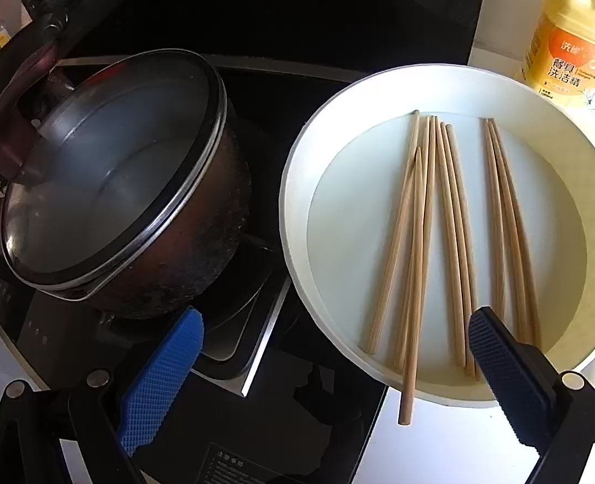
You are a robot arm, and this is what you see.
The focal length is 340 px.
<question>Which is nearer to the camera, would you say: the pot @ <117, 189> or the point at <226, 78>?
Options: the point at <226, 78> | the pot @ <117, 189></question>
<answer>the pot @ <117, 189></answer>
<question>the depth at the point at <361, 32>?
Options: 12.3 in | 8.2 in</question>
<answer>12.3 in</answer>
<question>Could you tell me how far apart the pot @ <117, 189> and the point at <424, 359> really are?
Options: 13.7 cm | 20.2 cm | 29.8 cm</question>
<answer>29.8 cm</answer>
